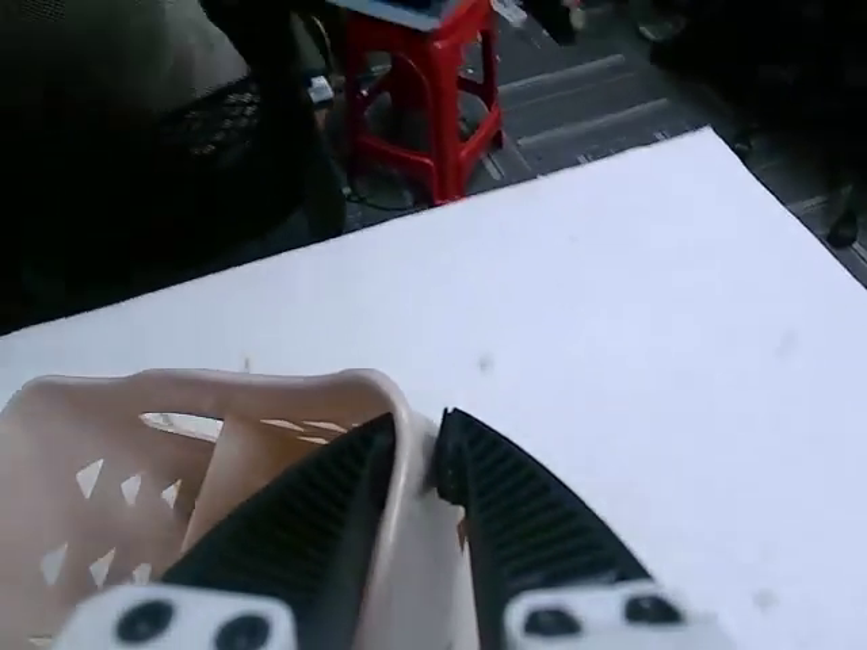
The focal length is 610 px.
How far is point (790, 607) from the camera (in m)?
0.347
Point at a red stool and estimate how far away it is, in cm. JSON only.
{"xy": [423, 80], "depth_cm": 126.0}
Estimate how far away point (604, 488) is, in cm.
38.9
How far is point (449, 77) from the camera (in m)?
1.238
